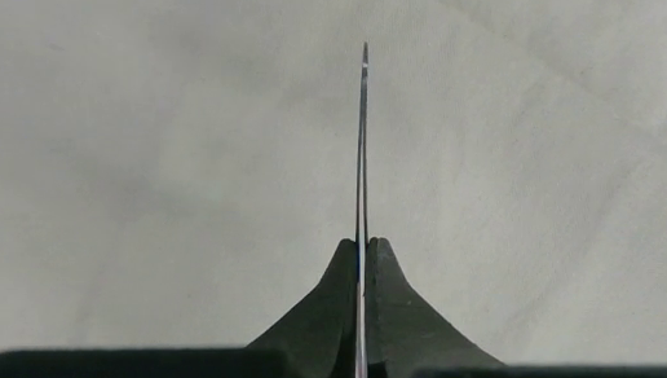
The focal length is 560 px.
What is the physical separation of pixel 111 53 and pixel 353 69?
0.089 meters

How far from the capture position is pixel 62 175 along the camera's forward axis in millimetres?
221

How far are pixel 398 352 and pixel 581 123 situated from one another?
17.4 centimetres

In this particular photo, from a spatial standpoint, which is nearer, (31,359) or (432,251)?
(31,359)

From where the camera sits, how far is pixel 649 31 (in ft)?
0.678

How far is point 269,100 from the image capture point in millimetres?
213

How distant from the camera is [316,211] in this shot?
8.93 inches

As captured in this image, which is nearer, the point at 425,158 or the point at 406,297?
the point at 406,297

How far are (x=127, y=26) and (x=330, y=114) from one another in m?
0.080

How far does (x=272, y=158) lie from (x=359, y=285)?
118mm

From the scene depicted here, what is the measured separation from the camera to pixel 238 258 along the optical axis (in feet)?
0.763

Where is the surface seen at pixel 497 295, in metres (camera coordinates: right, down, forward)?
(0.071, 0.046, 0.239)

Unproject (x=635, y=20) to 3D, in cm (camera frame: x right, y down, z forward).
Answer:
(11.6, -6.5, 20.5)

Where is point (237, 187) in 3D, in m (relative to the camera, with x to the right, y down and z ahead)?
(-0.038, -0.001, 0.223)

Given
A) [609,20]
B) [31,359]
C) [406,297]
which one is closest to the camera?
[31,359]

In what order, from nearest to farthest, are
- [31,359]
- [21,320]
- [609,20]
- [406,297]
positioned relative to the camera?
1. [31,359]
2. [406,297]
3. [609,20]
4. [21,320]

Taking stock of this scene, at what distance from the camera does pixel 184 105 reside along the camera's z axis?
21.4cm

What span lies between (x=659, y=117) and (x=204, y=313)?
0.204 meters

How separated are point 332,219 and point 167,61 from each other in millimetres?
87

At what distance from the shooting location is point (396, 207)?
0.744 feet

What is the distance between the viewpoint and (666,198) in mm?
227

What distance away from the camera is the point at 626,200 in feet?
0.743
